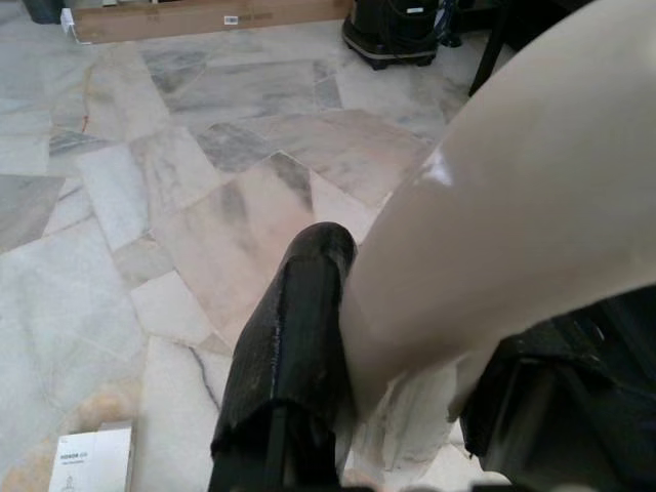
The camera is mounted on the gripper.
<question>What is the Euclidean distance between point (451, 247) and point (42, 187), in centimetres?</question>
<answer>120.2 cm</answer>
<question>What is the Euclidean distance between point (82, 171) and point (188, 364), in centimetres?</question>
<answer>61.7 cm</answer>
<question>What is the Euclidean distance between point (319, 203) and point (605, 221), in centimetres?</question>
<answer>98.1 cm</answer>
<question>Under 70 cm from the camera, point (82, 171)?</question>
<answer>no</answer>
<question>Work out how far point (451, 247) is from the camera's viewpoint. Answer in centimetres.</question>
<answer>7.5 cm</answer>
